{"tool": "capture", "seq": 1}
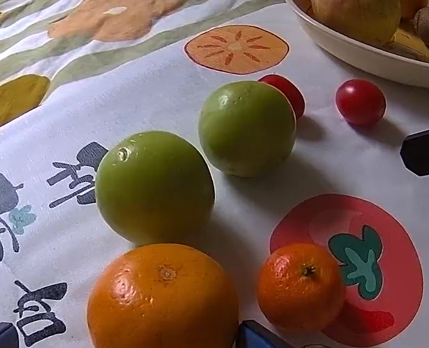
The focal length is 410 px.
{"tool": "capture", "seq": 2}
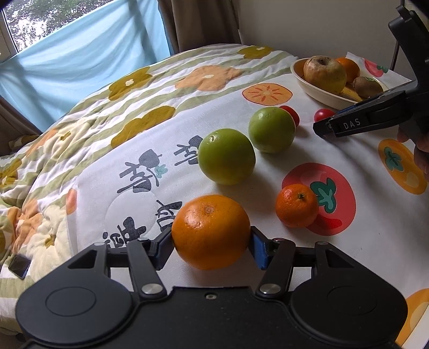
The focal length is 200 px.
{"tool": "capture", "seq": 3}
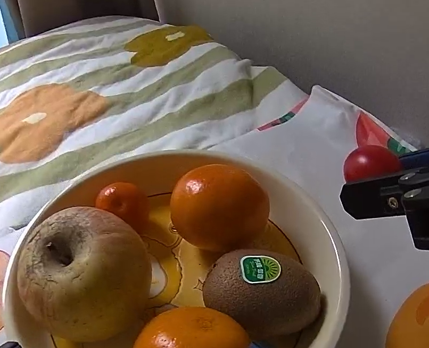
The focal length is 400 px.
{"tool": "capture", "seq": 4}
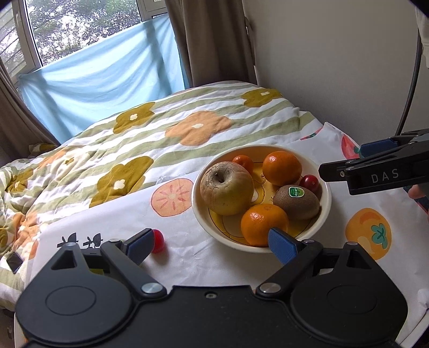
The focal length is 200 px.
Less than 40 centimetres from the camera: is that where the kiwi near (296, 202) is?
Yes

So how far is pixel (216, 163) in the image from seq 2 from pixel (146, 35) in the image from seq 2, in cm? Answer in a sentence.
The direct distance between pixel (216, 163) in the image from seq 2 and pixel (146, 35) in the image from seq 2 works out to 153.8 centimetres.

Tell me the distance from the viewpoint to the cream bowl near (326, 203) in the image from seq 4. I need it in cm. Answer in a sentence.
The camera sees the cream bowl near (326, 203) in the image from seq 4 at a depth of 23.8 centimetres.

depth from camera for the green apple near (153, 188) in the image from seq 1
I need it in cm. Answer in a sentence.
Relative to the camera, the green apple near (153, 188) in the image from seq 1 sits at a depth of 17.7 centimetres.

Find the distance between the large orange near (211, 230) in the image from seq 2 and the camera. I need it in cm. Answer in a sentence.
The large orange near (211, 230) in the image from seq 2 appears at a camera distance of 12.5 centimetres.

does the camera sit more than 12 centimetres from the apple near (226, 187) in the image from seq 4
Yes

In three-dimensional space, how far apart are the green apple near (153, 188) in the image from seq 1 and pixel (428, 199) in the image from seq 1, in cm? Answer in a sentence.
A string stretched from the green apple near (153, 188) in the image from seq 1 to pixel (428, 199) in the image from seq 1 would measure 16.2 centimetres.

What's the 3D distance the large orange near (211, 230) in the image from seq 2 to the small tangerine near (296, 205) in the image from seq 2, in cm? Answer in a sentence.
Taking depth into account, the large orange near (211, 230) in the image from seq 2 and the small tangerine near (296, 205) in the image from seq 2 are 7.4 centimetres apart.

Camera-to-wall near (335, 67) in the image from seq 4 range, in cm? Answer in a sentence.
The wall near (335, 67) in the image from seq 4 lies at roughly 66.1 centimetres from the camera.

